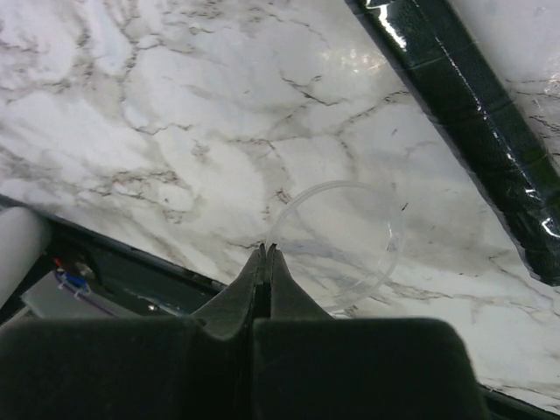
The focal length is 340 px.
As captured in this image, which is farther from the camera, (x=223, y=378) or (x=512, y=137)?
(x=512, y=137)

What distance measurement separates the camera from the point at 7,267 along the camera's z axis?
38.6 centimetres

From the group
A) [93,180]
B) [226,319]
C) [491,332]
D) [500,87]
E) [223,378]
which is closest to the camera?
[223,378]

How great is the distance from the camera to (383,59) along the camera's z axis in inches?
5.45

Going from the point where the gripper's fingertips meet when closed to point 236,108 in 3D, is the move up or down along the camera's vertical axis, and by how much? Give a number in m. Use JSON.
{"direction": "up", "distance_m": 0.075}

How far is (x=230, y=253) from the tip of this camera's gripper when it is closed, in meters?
0.136

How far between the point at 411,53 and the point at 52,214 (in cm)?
42.6

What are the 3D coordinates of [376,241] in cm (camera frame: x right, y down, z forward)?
(5.6, 1.8, 20.2)

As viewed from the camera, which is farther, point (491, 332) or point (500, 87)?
point (491, 332)

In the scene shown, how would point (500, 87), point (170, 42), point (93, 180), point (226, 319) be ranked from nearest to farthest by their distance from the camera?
1. point (226, 319)
2. point (500, 87)
3. point (170, 42)
4. point (93, 180)

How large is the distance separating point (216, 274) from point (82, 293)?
0.342m

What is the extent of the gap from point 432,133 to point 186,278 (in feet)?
0.924

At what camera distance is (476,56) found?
4.25 inches

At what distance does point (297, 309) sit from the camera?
8.3 cm

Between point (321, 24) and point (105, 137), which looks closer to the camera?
point (321, 24)

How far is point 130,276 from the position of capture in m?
0.405

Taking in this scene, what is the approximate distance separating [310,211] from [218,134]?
72 millimetres

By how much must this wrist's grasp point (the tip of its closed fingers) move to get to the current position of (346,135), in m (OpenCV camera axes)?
(0.037, -0.057, 0.018)

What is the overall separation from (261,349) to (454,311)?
0.699 ft

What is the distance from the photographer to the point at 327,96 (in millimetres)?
159

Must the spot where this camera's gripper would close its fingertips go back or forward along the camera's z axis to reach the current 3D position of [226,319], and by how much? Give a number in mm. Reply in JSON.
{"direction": "back", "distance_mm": 73}

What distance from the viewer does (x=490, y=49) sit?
12.1 centimetres

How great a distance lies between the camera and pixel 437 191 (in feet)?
0.540

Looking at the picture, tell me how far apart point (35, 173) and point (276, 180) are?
0.945ft

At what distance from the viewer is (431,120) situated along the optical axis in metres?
0.125

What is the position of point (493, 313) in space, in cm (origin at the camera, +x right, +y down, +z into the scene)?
(12.3, 5.9, 19.7)

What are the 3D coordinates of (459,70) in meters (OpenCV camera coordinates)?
(0.057, -0.045, 0.109)
